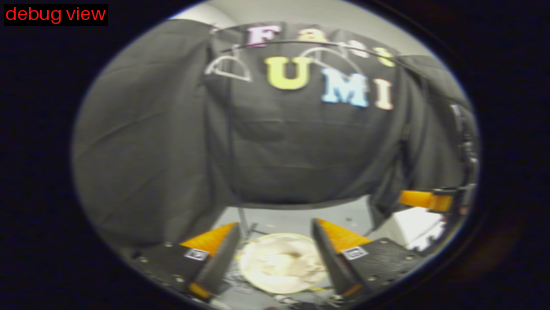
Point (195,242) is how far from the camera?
About 8.0 centimetres
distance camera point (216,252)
About 7.2 centimetres
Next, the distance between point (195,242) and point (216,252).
About 2.5 centimetres
